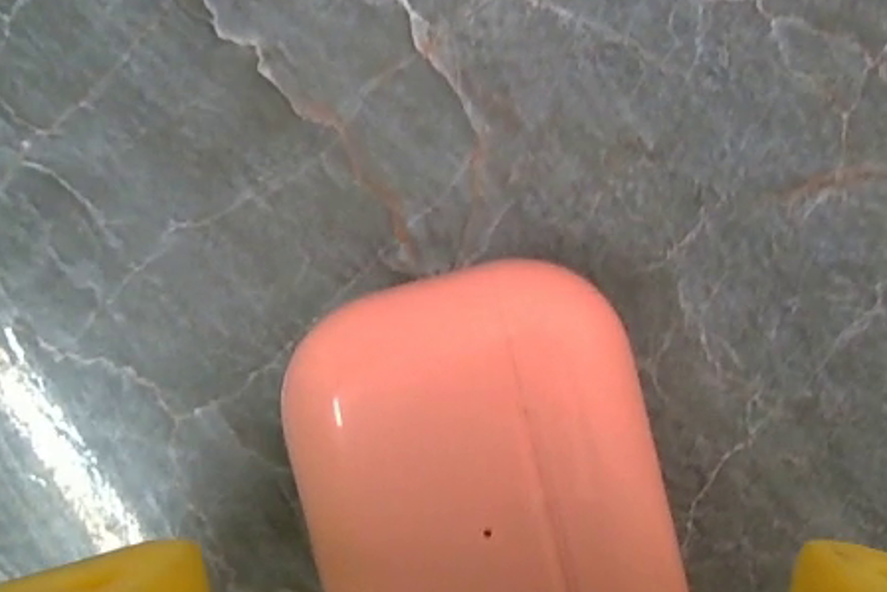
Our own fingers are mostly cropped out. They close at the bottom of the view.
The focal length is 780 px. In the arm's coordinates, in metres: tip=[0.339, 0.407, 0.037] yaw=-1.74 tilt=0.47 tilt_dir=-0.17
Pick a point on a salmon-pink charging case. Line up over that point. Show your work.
Salmon-pink charging case: at (488, 509)
Going straight down, the gripper lands at: (498, 575)
Gap right in the picture: about -0.002 m
Gap up in the picture: about 0.009 m
Picture right, in the arm's axes = (cos(yaw), sin(yaw)) = (cos(-1.74), sin(-1.74)) = (-0.168, -0.986)
Picture up, in the arm's axes = (-sin(yaw), cos(yaw)) = (0.986, -0.168)
Move = gap right * picture right + gap up * picture up = -0.002 * (-0.168, -0.986) + 0.009 * (0.986, -0.168) = (0.009, 0.000) m
Goal = tip + move = (0.339, 0.407) + (0.009, 0.000) = (0.348, 0.407) m
Length of the move = sqrt(0.009^2 + 0.000^2) = 0.009 m
Lined up already (within 0.02 m)? 0.009 < 0.02, so yes
